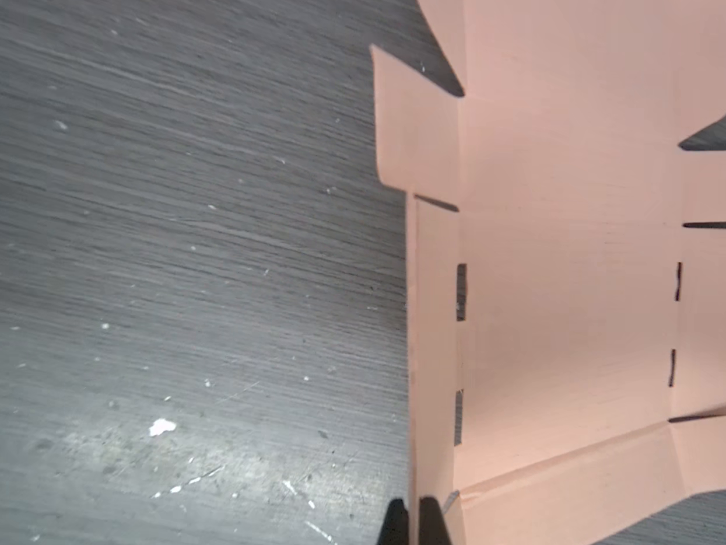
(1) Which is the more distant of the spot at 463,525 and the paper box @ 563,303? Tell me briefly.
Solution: The paper box @ 563,303 lies farther out.
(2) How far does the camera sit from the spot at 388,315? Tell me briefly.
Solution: Its depth is about 8 inches.
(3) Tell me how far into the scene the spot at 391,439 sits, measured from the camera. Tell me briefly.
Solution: Close to 8 inches.
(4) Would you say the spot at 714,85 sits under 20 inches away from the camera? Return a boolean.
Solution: true
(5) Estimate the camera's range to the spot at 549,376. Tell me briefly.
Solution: I'd say 7 inches.
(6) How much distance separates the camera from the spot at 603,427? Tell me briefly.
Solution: Somewhere near 7 inches.
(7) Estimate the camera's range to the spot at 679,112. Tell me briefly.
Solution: Somewhere near 8 inches.
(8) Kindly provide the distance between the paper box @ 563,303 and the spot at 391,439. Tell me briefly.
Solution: The distance is about 4 inches.
